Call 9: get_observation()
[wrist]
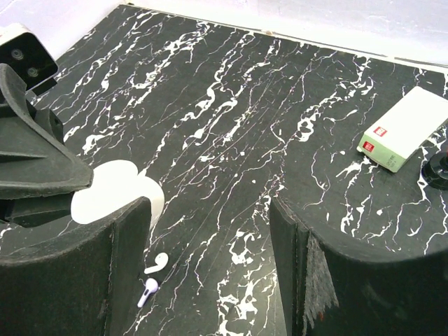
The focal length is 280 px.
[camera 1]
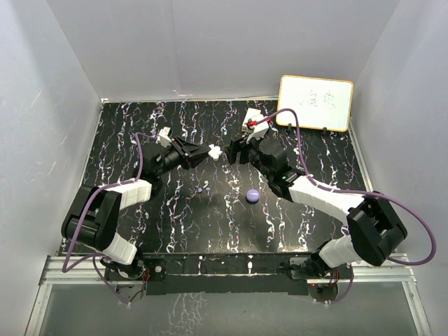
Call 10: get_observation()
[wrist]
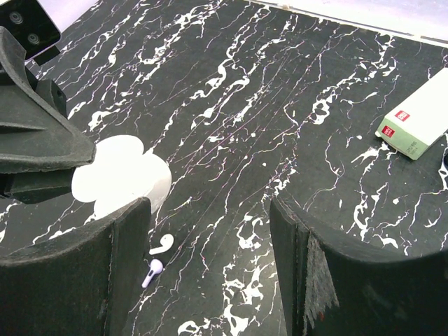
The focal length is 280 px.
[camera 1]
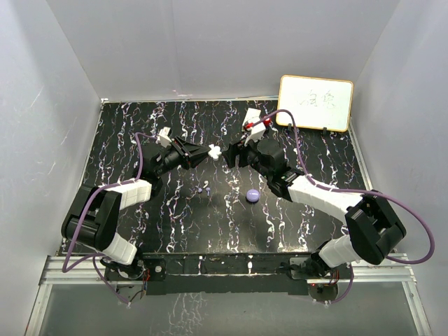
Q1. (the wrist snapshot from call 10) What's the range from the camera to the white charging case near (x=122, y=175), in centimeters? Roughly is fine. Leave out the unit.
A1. 15

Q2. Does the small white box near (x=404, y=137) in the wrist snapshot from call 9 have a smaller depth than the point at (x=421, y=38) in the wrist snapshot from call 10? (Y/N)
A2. Y

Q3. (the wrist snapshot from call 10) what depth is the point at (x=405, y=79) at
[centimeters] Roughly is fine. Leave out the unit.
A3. 38

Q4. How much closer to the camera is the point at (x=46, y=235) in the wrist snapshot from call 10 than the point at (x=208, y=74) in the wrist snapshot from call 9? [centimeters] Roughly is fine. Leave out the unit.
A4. 13

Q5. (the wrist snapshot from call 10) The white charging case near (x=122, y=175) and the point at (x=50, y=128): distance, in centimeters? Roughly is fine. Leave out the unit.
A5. 5

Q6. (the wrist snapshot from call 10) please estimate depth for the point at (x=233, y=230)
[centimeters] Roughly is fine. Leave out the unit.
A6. 33

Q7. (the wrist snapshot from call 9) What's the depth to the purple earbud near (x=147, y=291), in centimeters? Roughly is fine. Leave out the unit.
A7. 32

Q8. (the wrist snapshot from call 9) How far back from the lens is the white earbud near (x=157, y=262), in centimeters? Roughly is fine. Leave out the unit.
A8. 33

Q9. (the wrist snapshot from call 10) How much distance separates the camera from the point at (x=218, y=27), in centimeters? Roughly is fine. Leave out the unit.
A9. 50

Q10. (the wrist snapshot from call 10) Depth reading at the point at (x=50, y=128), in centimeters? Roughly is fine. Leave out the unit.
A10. 16

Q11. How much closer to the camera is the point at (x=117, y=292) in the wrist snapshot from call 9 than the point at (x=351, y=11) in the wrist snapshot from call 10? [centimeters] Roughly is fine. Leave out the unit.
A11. 35

